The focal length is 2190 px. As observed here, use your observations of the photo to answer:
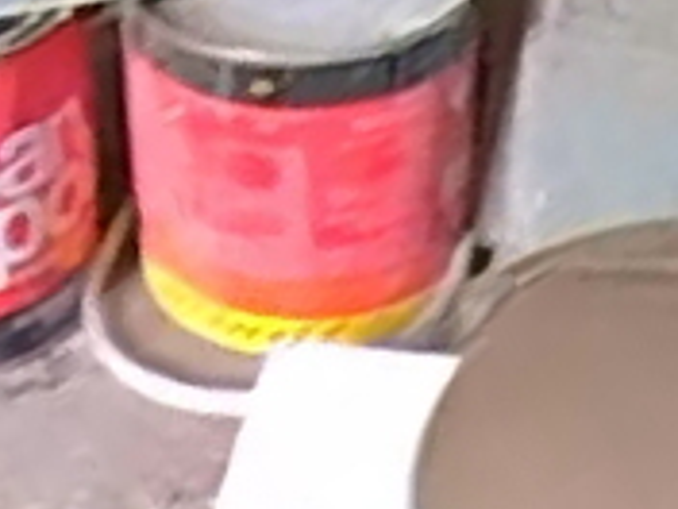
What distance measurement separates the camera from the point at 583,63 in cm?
94.8

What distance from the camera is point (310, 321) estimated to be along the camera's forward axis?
0.953m

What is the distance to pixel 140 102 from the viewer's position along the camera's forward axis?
3.003 ft

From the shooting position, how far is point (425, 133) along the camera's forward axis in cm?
92.3

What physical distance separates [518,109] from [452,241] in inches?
2.73

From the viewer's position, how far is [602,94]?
947mm

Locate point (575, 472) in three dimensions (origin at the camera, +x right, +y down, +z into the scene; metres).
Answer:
(0.055, 0.051, 0.513)

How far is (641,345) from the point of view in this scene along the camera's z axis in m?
0.507

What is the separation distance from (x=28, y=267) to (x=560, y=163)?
0.232 m

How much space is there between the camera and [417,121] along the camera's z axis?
3.005ft

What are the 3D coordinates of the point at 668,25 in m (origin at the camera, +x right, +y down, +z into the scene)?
(0.142, -0.099, 0.950)

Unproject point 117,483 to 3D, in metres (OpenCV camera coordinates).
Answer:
(-0.091, 0.094, 0.901)

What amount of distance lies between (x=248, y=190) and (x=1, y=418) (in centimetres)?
14.7

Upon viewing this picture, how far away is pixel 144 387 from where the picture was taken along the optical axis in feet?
3.088

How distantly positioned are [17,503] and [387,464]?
15.6 cm

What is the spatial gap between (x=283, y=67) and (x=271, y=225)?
0.081 metres

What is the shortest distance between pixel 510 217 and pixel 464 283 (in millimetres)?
41

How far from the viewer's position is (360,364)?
2.934ft
